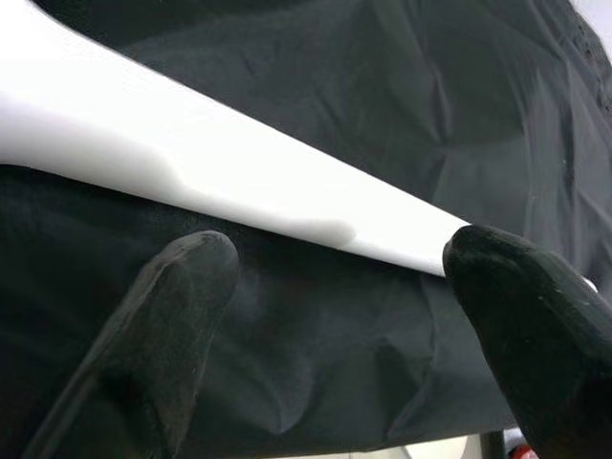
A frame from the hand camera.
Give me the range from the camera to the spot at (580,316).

0.061 m.

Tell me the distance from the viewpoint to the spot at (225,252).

0.094 m.

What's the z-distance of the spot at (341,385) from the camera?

0.151 m.

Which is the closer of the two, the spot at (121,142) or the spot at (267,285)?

The spot at (121,142).

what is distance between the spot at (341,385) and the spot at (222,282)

0.083 m.

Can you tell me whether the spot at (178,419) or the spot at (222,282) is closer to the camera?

The spot at (178,419).

